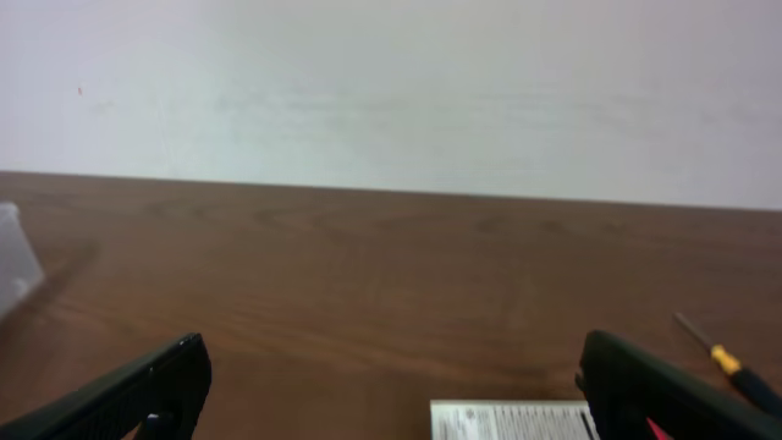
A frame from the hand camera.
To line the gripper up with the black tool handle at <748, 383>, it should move 288 mm to the right and 179 mm down.
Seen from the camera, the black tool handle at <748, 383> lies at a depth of 315 mm.
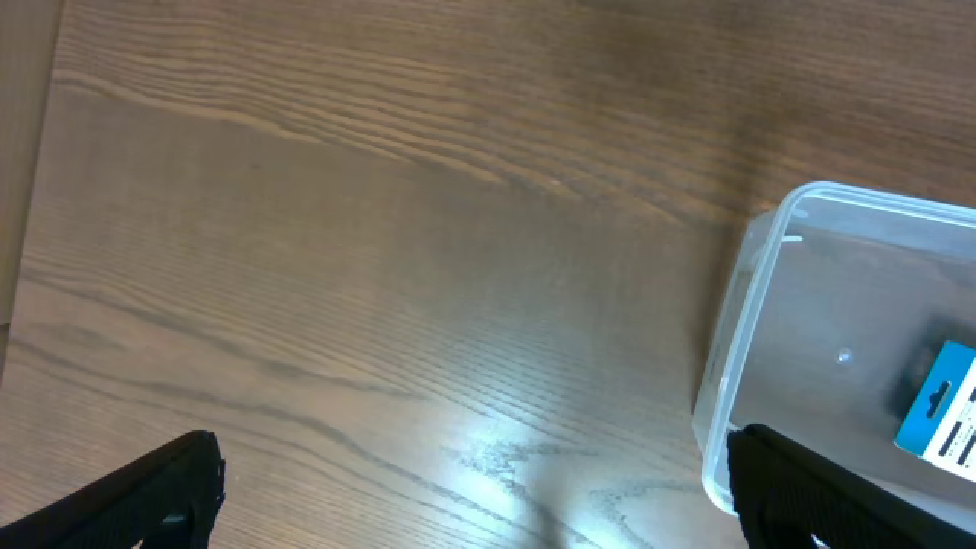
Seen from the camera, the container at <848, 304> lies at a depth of 342 mm.
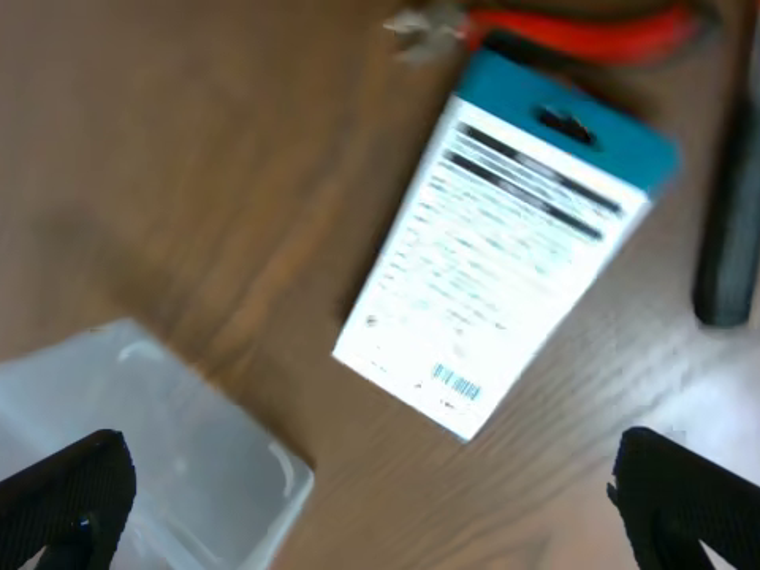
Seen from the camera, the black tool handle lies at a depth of 173 mm.
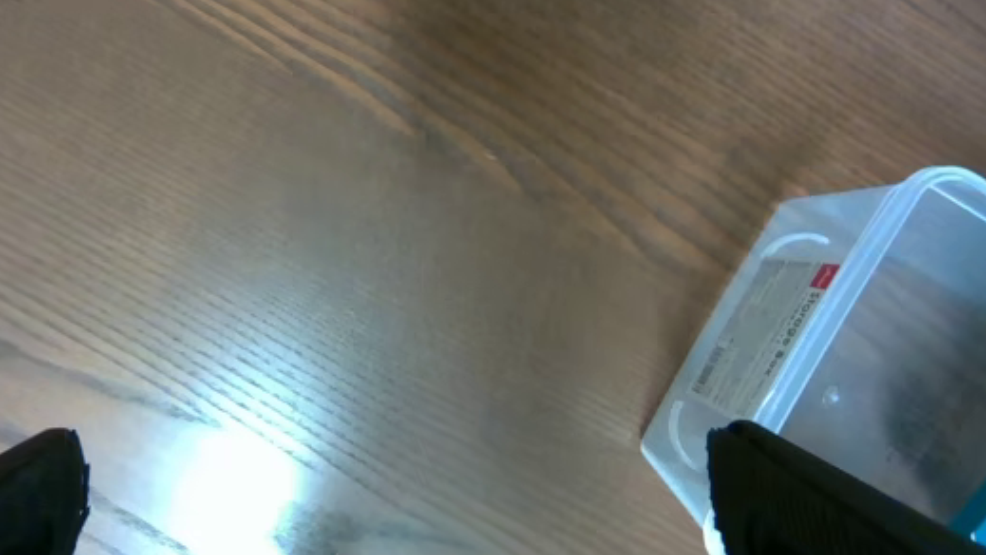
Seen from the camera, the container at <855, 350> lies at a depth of 343 mm.
